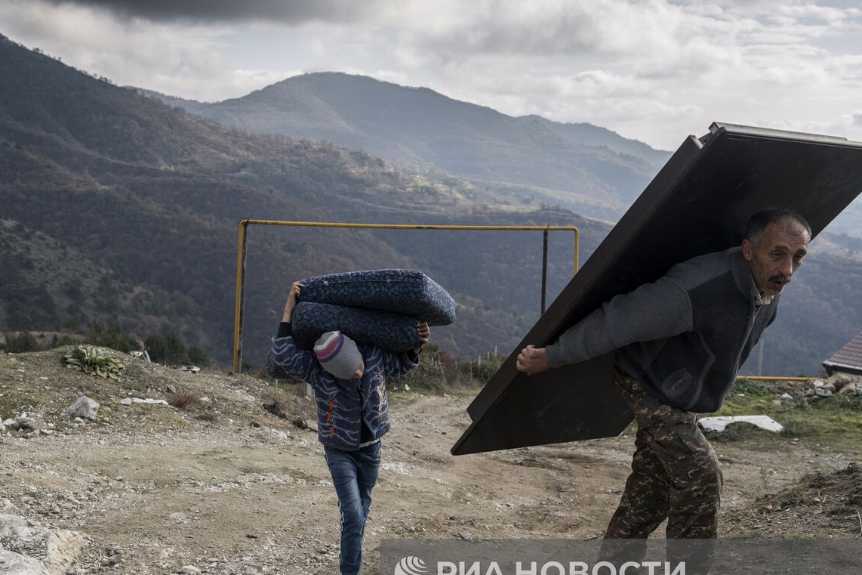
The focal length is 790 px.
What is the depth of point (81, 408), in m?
7.60
